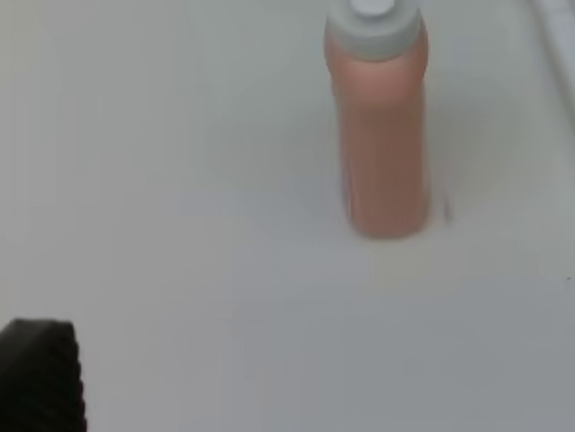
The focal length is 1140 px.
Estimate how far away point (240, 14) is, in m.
0.498
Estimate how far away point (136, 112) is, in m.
0.468
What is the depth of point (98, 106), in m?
0.469
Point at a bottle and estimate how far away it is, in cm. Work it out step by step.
Position in the image: (381, 123)
Endpoints: (335, 104), (425, 103)
Size in pixels = sqrt((425 - 335)^2 + (104 - 103)^2) = 90 px
True size: about 3.0 cm
Distance = focal length * true size / size in pixels = 1140 * 3.0 / 90 = 38.0 cm
